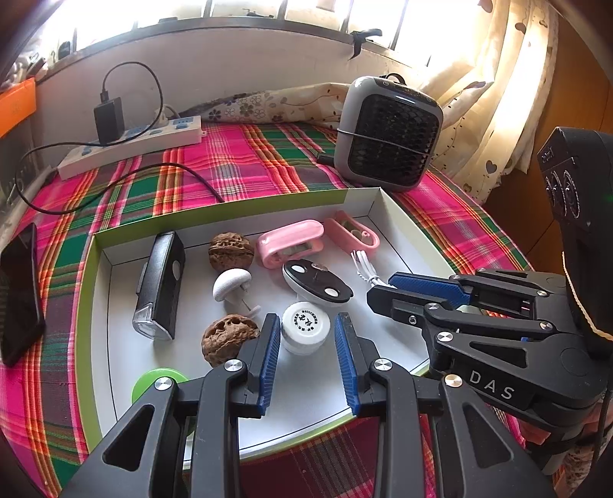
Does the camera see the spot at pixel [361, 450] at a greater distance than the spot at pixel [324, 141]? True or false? false
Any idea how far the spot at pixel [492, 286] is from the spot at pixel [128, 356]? Close to 22.4 cm.
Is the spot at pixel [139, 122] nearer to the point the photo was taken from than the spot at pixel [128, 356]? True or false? false
